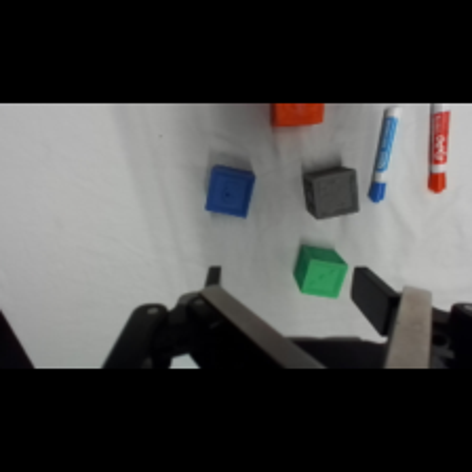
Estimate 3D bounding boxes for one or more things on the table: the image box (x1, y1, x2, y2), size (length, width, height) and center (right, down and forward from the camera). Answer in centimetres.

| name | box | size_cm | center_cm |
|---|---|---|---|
| gray cube | [303, 166, 358, 219] | [6.0, 5.9, 4.9] | [12.3, -6.1, 34.6] |
| green cube | [295, 247, 348, 299] | [6.2, 6.1, 4.9] | [12.3, 5.0, 38.3] |

